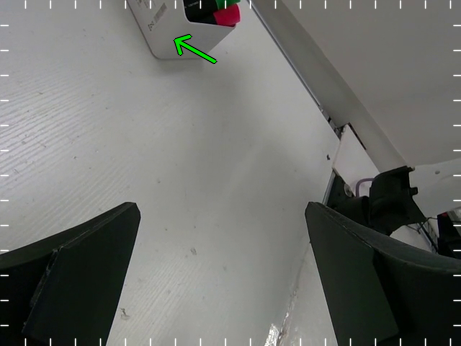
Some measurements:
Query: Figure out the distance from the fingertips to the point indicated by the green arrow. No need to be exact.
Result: 26 centimetres
